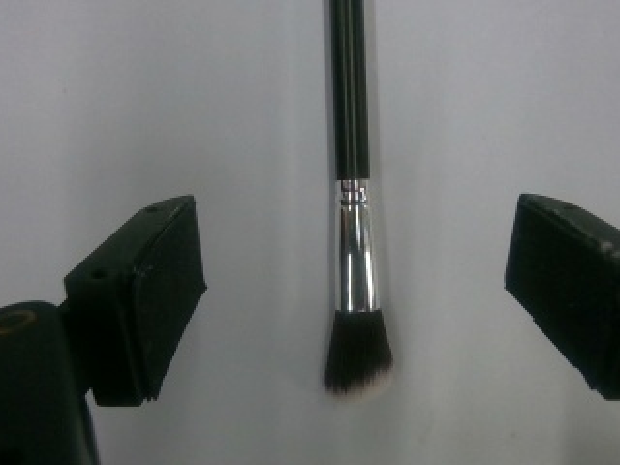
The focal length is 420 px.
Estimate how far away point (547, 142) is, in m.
0.15
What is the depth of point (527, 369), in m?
0.16
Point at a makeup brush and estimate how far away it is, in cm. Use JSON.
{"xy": [357, 365], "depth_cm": 15.4}
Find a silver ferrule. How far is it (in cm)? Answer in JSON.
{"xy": [357, 295], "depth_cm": 15.5}
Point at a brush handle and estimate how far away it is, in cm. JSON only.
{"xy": [341, 51], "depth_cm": 14.4}
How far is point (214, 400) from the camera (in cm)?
15.8
